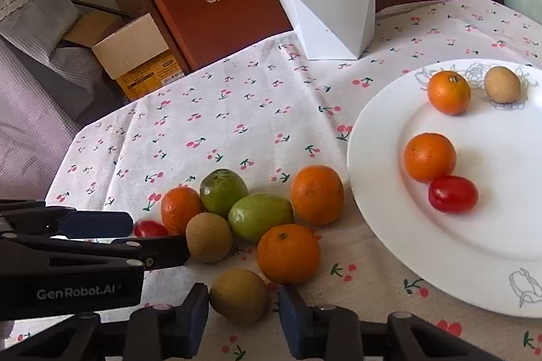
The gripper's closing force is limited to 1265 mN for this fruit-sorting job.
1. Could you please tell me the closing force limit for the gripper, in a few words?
1265 mN
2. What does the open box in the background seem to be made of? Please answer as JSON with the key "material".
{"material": "cardboard"}
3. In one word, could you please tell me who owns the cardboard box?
Unknown
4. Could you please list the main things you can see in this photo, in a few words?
Assorted fruit, plate, patterned tablecloth, cardboard box, gripper
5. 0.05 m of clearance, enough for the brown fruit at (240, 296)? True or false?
True
